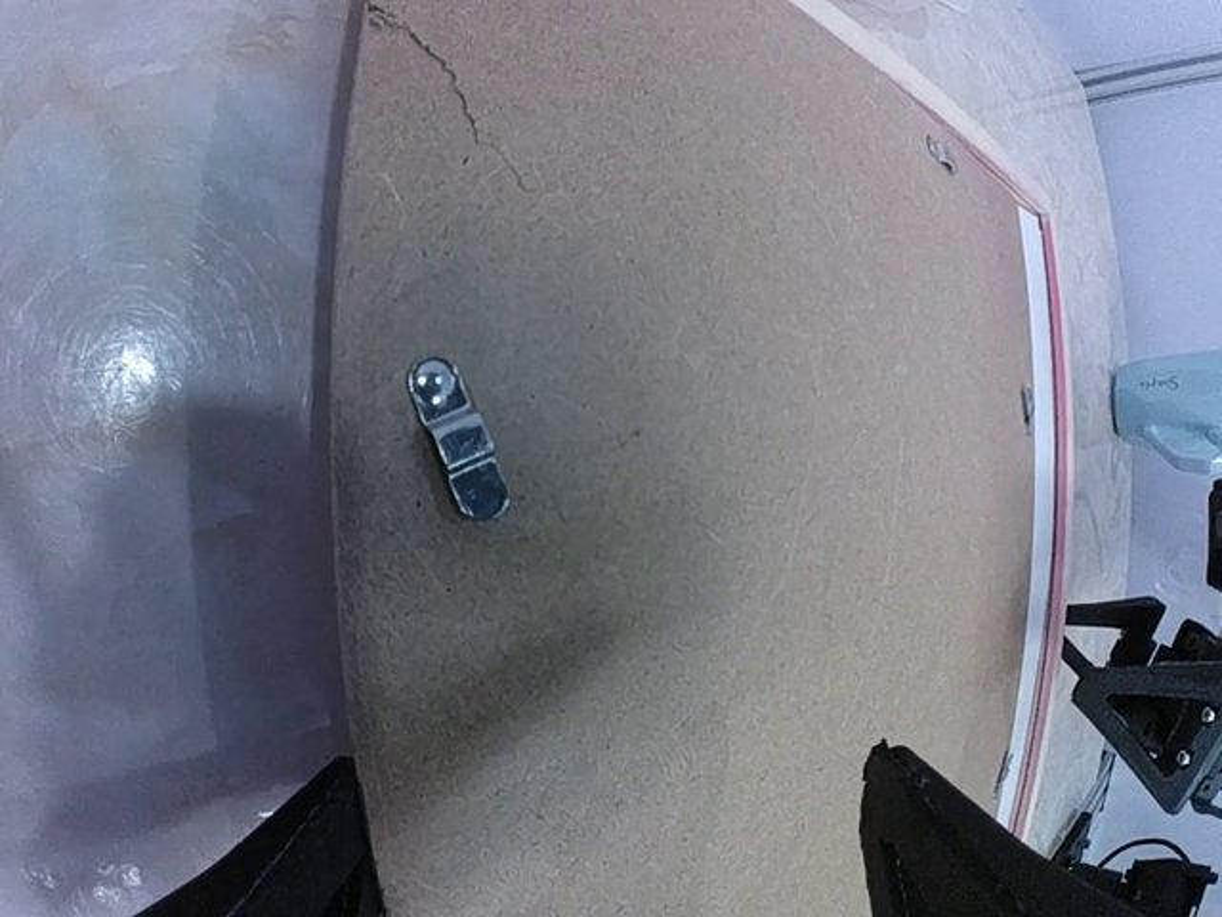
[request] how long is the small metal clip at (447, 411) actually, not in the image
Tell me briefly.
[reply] 32 mm.
